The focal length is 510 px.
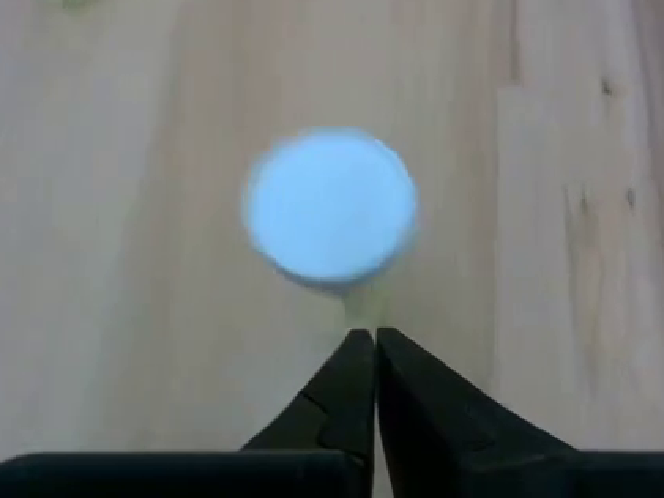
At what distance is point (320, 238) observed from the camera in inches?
3.34

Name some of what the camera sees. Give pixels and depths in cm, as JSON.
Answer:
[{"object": "pale greenish medicine bottle", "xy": [332, 204], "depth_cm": 8.6}]

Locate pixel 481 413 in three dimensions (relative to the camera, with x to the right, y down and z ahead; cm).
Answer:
(2.0, 2.2, 6.7)

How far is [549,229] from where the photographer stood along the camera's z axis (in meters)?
0.29

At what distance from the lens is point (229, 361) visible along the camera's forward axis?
0.434 feet

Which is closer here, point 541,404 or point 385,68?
point 385,68

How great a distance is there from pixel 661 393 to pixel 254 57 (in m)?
0.25

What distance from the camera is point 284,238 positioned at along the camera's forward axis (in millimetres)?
85

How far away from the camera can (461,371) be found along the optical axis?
0.27 meters

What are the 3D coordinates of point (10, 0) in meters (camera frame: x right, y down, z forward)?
(-0.118, -0.091, 0.186)

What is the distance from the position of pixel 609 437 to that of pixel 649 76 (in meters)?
0.23

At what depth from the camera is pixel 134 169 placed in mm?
156

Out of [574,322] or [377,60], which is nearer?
[377,60]

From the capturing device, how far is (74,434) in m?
0.13

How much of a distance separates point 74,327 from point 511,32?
12.97 inches

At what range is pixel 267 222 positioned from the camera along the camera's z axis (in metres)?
0.09

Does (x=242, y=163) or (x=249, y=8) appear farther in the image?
(x=249, y=8)

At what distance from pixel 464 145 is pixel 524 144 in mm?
36
